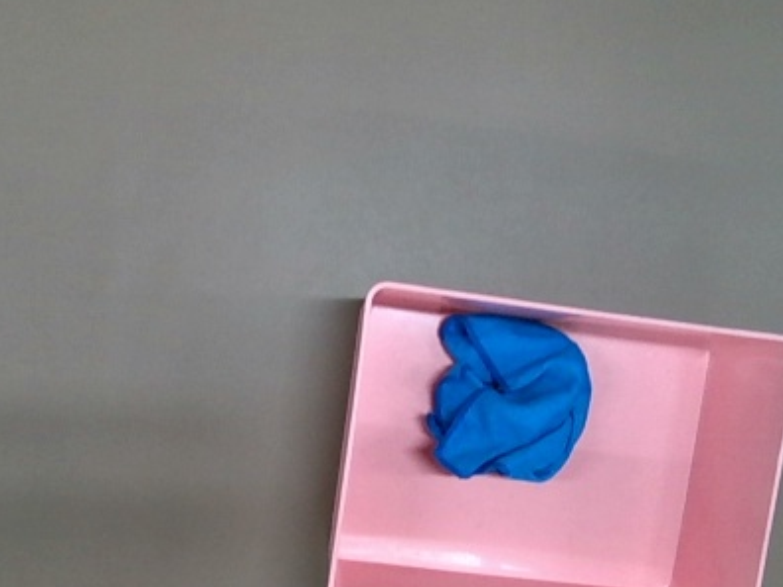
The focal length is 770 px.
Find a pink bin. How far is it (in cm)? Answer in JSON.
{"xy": [635, 548], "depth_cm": 66.3}
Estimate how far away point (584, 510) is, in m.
0.66
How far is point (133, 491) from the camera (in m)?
0.63
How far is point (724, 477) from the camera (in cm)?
61.6
